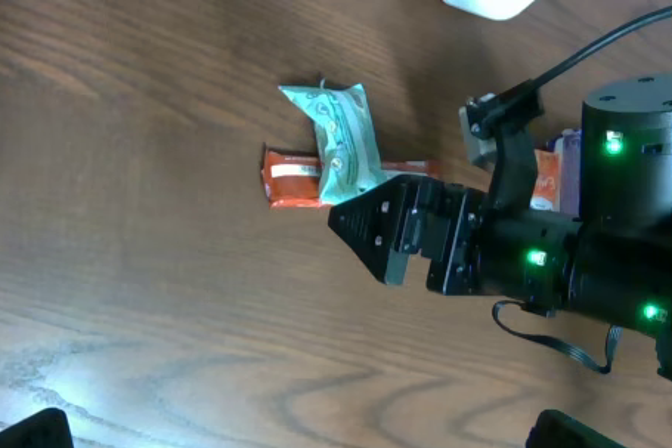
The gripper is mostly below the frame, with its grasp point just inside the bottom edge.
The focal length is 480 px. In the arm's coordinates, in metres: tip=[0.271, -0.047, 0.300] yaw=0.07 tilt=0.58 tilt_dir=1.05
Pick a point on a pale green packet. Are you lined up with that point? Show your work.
Pale green packet: at (337, 110)
Going straight down, the gripper lands at: (162, 313)
Gap right in the image ≈ 0.130 m
Gap up in the image ≈ 0.164 m
Image right, in the arm's axes = (cos(yaw), sin(yaw)) = (cos(0.07), sin(0.07)) = (0.998, 0.070)
Image up, in the arm's axes = (-sin(yaw), cos(yaw)) = (-0.070, 0.998)
Move = gap right × image right + gap up × image up = 0.130 × (0.998, 0.070) + 0.164 × (-0.070, 0.998) = (0.118, 0.173) m
Goal = tip + move = (0.271, -0.047) + (0.118, 0.173) = (0.389, 0.126) m
Distance to move = √(0.118² + 0.173²) = 0.209 m
Lined up (within 0.02 m)? 0.209 ≥ 0.02, so no
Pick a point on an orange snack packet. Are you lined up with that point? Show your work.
Orange snack packet: at (290, 172)
Going straight down, the gripper lands at: (162, 313)
Gap right in the image ≈ 0.101 m
Gap up in the image ≈ 0.118 m
Image right, in the arm's axes = (cos(yaw), sin(yaw)) = (cos(0.07), sin(0.07)) = (0.998, 0.070)
Image up, in the arm's axes = (-sin(yaw), cos(yaw)) = (-0.070, 0.998)
Move = gap right × image right + gap up × image up = 0.101 × (0.998, 0.070) + 0.118 × (-0.070, 0.998) = (0.093, 0.125) m
Goal = tip + move = (0.271, -0.047) + (0.093, 0.125) = (0.364, 0.078) m
Distance to move = √(0.093² + 0.125²) = 0.156 m
Lined up (within 0.02 m)? 0.156 ≥ 0.02, so no
